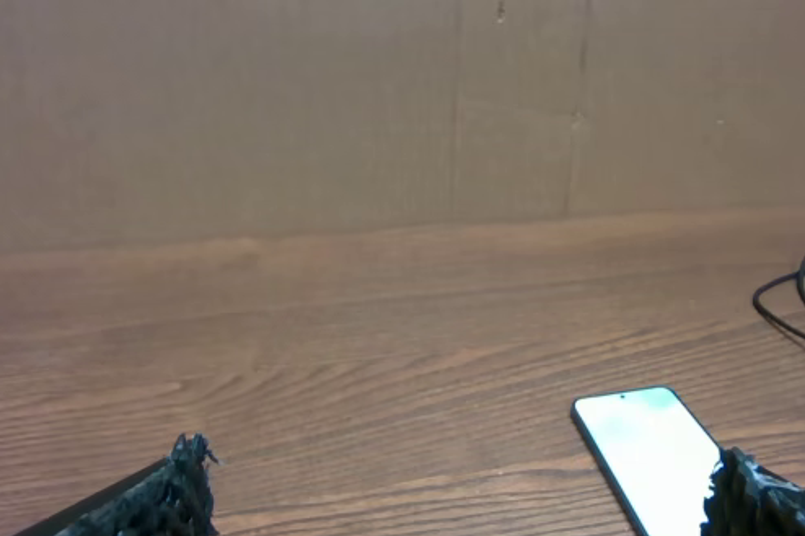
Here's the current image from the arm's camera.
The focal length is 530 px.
Q: Along the line the hand is pointing, how far ahead of the fingertips does the phone lie?
A: Moving straight along its axis, the tool tip reaches the level of the phone after 17.4 cm.
Q: What is the lateral distance, with direction, from the gripper tips to the phone?
A: The side offset from the fingertips to the phone works out to 11.4 cm right.
